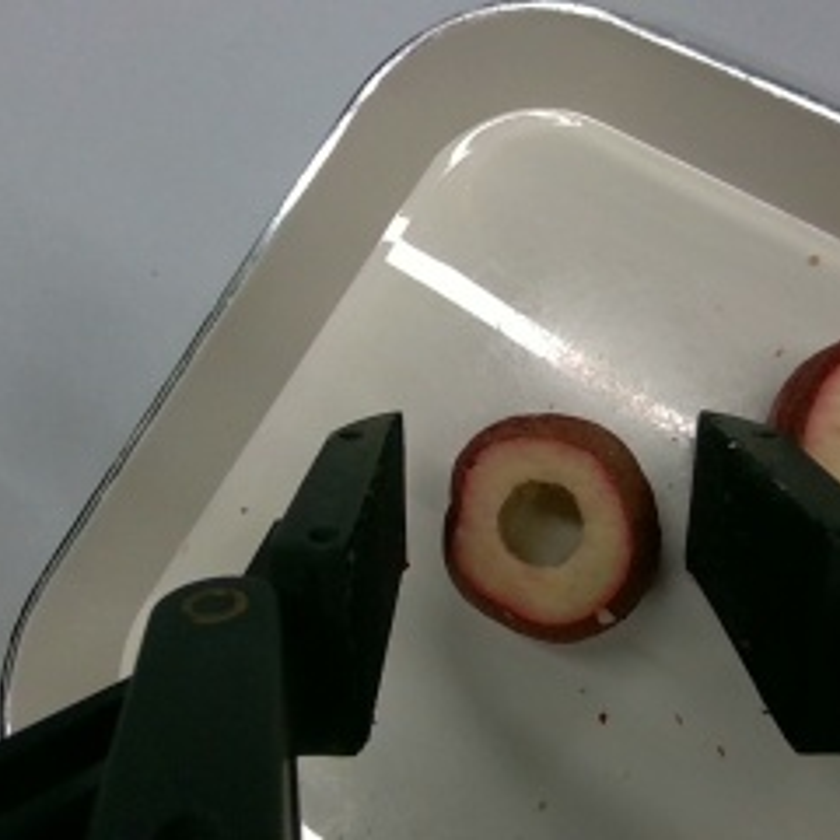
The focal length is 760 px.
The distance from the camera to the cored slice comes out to 0.101 meters.
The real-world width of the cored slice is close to 0.027 meters.
